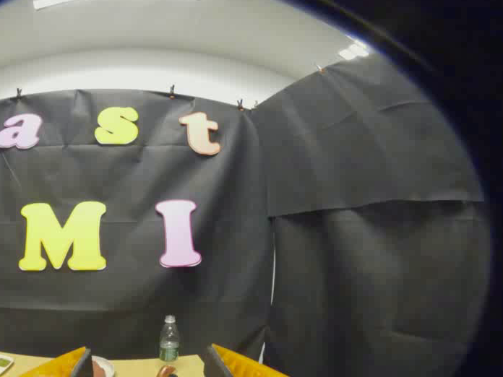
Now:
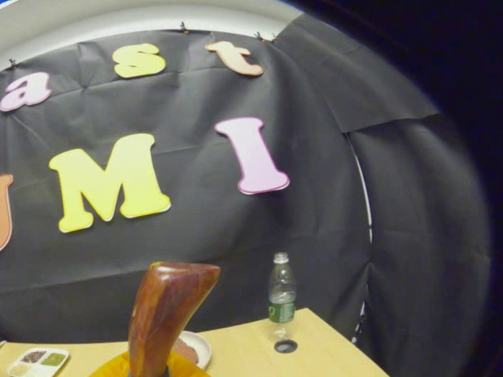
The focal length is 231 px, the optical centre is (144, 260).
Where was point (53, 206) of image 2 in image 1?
[17, 246]
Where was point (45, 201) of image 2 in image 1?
[12, 240]
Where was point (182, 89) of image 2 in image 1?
[141, 165]
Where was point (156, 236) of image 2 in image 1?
[91, 287]
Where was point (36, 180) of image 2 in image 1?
[8, 221]
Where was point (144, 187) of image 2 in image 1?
[89, 248]
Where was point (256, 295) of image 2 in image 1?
[158, 339]
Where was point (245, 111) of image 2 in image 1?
[187, 192]
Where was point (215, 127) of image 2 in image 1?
[156, 206]
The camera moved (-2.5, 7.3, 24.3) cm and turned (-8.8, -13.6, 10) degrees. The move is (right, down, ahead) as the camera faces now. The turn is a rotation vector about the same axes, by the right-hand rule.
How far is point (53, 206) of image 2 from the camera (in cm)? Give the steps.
Same point in image 1: (17, 246)
Lens distortion: too large to triangulate
Depth by eye: about 69.8 cm
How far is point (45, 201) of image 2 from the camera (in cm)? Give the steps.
Same point in image 1: (12, 240)
Lens distortion: too large to triangulate
Depth by eye: about 69.4 cm
